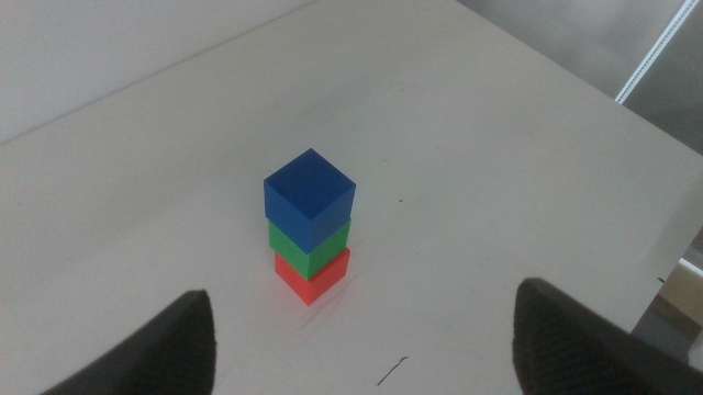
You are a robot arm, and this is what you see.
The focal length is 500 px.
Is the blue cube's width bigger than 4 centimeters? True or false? true
